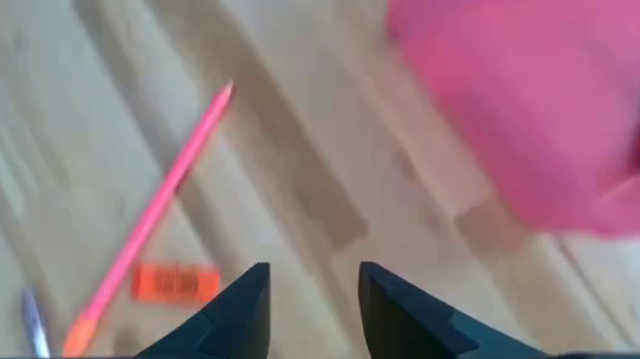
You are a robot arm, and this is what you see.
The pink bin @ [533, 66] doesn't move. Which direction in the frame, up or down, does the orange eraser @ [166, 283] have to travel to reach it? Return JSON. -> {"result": "up"}
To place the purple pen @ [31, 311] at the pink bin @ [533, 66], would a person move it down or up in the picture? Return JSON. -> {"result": "up"}
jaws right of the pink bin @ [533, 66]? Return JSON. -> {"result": false}
